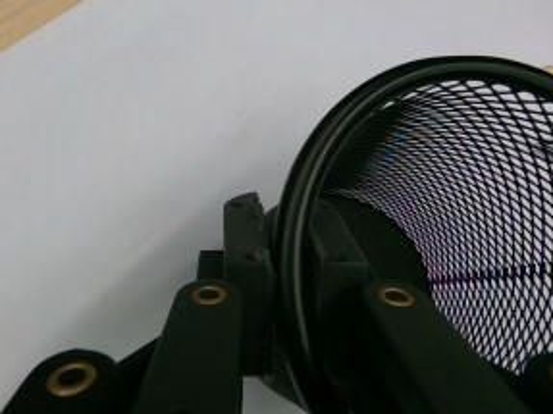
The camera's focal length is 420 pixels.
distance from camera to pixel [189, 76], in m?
Roughly 0.242 metres.
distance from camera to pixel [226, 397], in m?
Roughly 0.052 metres.
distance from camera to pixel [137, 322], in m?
Roughly 0.188 metres.
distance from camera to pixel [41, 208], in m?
Roughly 0.204 metres.
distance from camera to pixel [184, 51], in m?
Roughly 0.249 metres.
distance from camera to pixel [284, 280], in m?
Roughly 0.083 metres.
